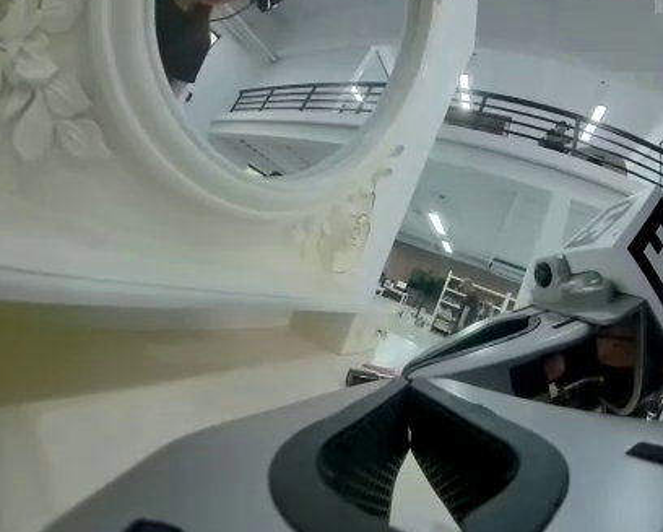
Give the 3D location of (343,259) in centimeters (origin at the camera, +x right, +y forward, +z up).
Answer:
(2.3, 48.3, 1.3)

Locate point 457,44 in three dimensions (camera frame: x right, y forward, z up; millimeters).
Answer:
(358, 562, 739)

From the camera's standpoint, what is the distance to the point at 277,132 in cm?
406.1

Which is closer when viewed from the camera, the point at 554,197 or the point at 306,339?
the point at 306,339

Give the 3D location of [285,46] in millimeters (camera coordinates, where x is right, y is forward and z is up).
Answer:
(-1358, 4580, 4840)

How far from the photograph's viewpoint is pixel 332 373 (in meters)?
0.307

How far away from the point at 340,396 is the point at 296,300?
0.153 m

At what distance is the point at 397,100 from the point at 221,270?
446 mm

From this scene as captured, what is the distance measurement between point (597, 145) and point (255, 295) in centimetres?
389.8

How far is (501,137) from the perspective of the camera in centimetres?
210.1

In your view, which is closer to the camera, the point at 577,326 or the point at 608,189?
the point at 577,326

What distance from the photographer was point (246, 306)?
0.190 meters

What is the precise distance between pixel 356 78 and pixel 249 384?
4756mm

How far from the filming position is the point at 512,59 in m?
2.507

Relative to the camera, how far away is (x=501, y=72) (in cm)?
263.2

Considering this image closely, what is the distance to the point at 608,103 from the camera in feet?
5.613

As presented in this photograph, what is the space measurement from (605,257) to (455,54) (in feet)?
3.027

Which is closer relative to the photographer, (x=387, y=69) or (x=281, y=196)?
(x=281, y=196)

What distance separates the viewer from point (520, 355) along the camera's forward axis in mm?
87

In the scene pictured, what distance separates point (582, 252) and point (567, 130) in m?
3.711

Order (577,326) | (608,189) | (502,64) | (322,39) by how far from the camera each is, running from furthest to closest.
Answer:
(322,39)
(502,64)
(608,189)
(577,326)

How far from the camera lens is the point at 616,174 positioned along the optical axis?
1382mm

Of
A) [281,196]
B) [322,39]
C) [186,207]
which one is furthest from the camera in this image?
[322,39]
